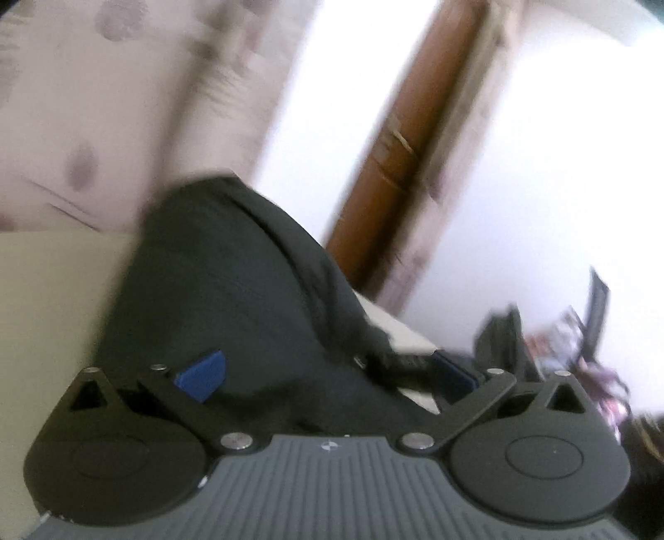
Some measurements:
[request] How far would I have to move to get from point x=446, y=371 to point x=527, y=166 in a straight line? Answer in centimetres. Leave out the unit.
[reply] 181.6
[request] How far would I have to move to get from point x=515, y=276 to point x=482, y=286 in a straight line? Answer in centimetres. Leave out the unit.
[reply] 21.6
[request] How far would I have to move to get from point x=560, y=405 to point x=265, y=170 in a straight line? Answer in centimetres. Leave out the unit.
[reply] 71.7
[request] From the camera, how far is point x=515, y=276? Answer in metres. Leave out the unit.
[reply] 1.559
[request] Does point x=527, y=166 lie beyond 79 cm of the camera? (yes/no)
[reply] Yes.
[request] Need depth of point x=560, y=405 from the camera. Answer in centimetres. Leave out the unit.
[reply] 7.0
